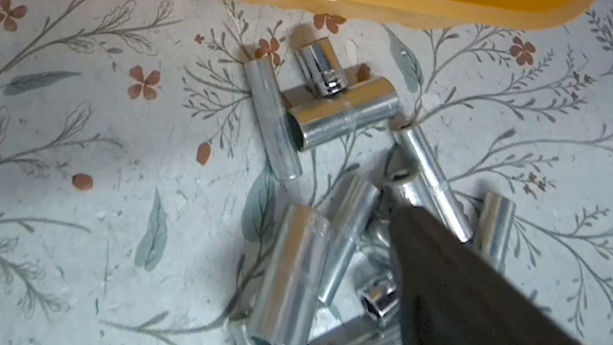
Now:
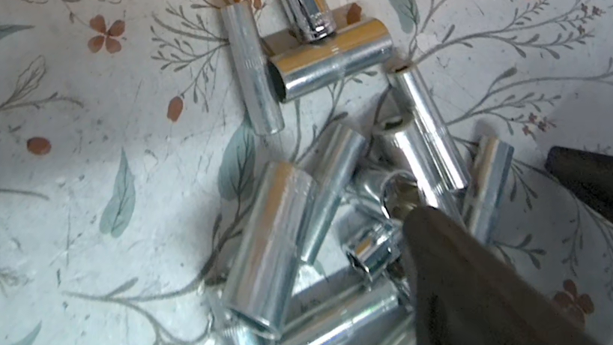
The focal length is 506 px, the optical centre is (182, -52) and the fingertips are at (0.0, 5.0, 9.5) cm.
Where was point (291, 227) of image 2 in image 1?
[311, 265]
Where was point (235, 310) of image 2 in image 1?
[260, 340]
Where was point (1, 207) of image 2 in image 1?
[47, 237]
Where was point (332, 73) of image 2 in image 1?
[344, 125]
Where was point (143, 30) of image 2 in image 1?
[176, 80]
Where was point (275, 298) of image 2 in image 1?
[298, 329]
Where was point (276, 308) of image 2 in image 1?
[299, 341]
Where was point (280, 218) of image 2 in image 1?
[301, 255]
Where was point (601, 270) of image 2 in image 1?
[606, 331]
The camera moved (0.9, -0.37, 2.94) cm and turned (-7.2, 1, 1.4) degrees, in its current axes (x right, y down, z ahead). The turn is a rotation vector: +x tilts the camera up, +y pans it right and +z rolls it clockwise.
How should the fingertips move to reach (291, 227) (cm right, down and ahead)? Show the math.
Match in image 1: (311, 265)
Lens distortion: small, but non-square pixels can throw off triangulation
Estimated depth ≈ 16.9 cm
Right of the camera ≈ 3.7 cm
Down from the camera ≈ 8.8 cm
Offset = (right, down, depth) - fingertips = (3.7, 8.8, 16.9) - (0.0, 5.0, 9.5) = (3.7, 3.8, 7.4) cm
Between the fingers? no
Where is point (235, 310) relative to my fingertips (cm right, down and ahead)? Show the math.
Match in image 1: (260, 340)
Lens distortion: small
With the camera's turn undone = (260, 340) rotated by (7.2, -1, -1.4) degrees = (253, 244)
Disparity in y = 244 - 310 = -66 px
Pixels from centre = 244 - (-52) = 296 px
Depth = (focal length * move down - pixels from centre * move ahead) / disparity = (506 * (-0.37) - 296 * 2.94) / (-66) = (-187.22 - 870.24) / (-66) = -1057.46 / (-66) = 16.0 cm
Right of the camera ≈ 1.7 cm
Down from the camera ≈ 10.7 cm
Offset = (right, down, depth) - fingertips = (1.7, 10.7, 16.0) - (0.0, 5.0, 9.5) = (1.7, 5.7, 6.5) cm
Between the fingers? no
